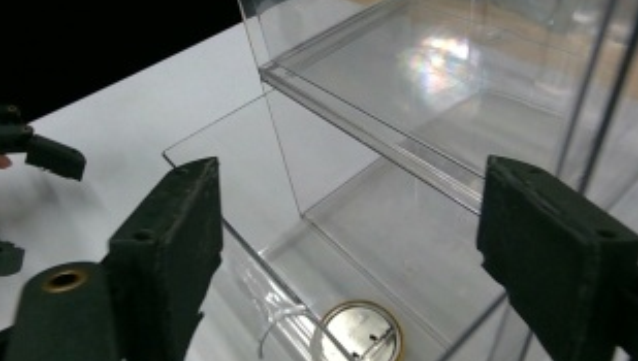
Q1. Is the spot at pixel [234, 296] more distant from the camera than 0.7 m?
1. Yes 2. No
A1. 2. No

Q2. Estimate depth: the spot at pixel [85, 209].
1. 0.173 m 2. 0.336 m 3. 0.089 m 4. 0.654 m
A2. 2. 0.336 m

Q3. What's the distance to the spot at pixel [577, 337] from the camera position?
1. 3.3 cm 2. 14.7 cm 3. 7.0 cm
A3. 3. 7.0 cm

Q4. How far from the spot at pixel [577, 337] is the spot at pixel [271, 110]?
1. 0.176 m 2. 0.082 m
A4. 1. 0.176 m

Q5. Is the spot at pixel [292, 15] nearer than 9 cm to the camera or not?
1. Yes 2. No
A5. 2. No

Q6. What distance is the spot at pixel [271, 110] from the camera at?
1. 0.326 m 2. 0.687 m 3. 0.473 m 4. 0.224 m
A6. 4. 0.224 m

